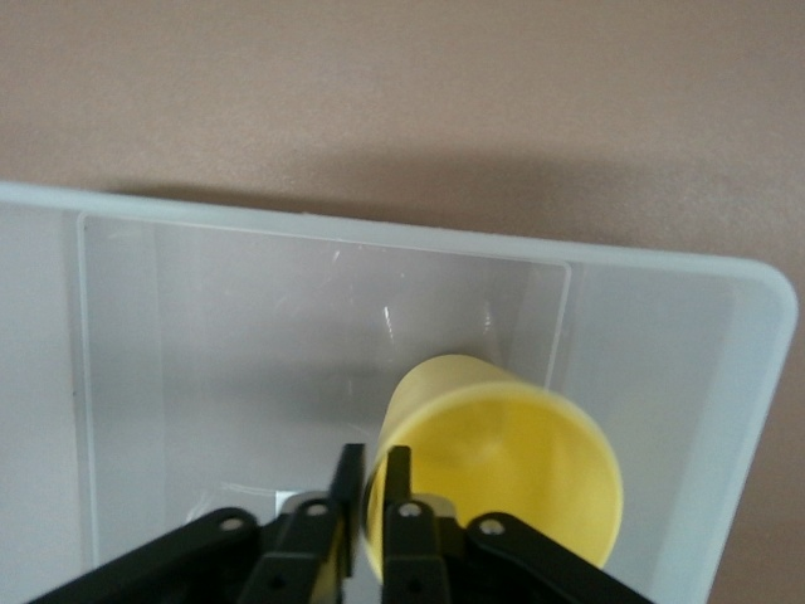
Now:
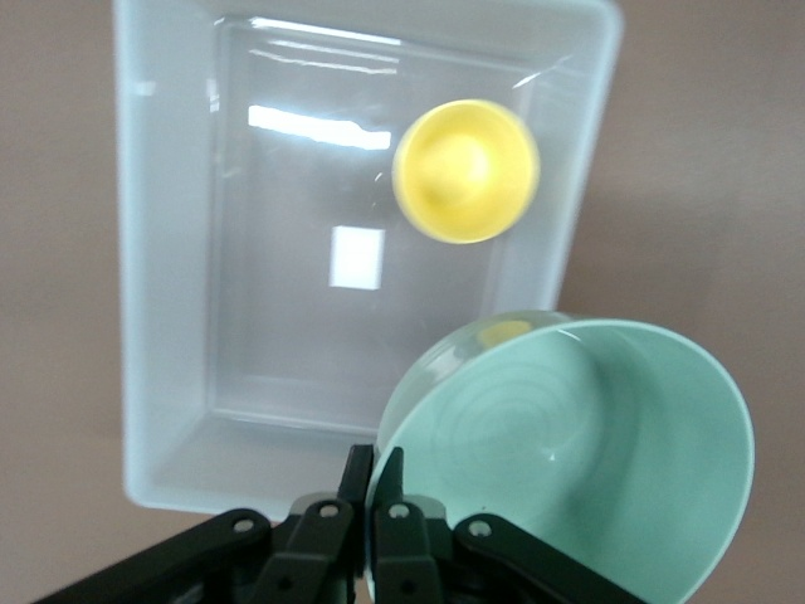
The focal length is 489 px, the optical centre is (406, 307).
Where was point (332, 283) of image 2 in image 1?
hidden
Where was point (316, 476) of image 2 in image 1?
out of view
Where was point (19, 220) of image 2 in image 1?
out of view
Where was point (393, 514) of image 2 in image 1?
on the gripper
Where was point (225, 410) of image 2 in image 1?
out of view
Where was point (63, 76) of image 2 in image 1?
out of view
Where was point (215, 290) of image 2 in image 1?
hidden
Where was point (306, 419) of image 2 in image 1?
out of view
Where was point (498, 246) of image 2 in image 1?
hidden
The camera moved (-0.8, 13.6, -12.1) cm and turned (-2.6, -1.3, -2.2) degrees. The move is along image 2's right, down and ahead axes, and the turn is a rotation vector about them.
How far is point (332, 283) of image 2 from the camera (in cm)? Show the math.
Match in image 1: hidden, so can't triangulate
Depth ≈ 37.2 cm
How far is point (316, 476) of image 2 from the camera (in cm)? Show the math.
Match in image 1: out of view, so can't triangulate
Depth ≈ 35.2 cm
